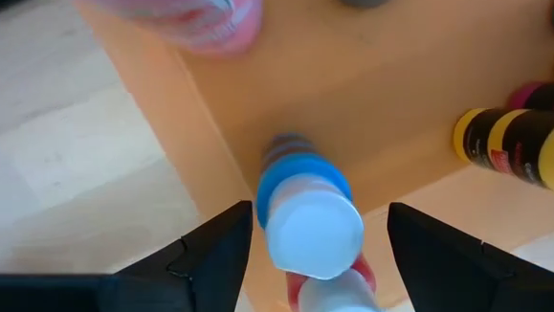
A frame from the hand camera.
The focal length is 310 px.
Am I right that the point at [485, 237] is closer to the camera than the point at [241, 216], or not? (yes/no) no
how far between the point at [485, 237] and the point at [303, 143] ~0.139 m
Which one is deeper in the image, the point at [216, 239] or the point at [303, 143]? the point at [303, 143]
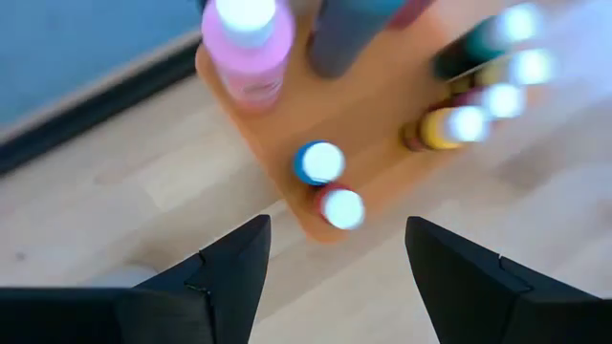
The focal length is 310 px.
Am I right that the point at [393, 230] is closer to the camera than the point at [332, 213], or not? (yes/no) no
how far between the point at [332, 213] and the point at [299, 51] ~0.179 m
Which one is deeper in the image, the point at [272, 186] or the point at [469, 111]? the point at [272, 186]
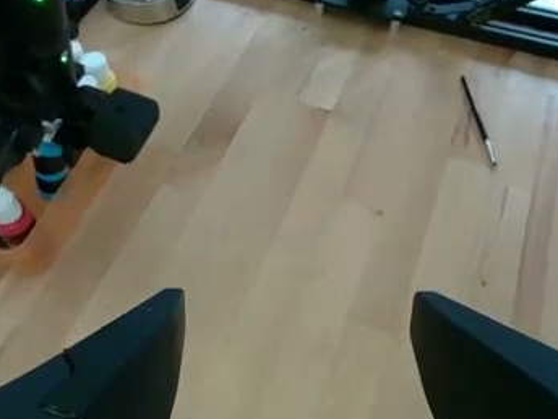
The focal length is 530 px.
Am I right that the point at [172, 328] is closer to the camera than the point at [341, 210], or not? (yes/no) yes
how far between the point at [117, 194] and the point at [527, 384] ~0.540 m
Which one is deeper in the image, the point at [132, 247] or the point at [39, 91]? the point at [132, 247]
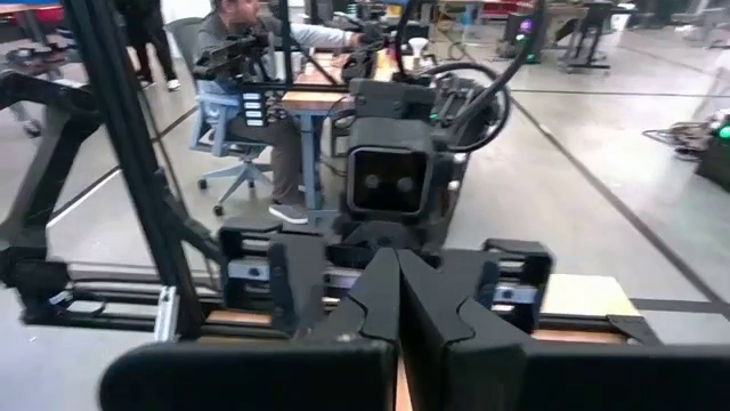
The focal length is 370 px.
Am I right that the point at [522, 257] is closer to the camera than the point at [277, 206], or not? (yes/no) yes
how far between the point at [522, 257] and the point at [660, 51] ~7.994 m
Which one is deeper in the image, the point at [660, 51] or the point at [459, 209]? the point at [660, 51]
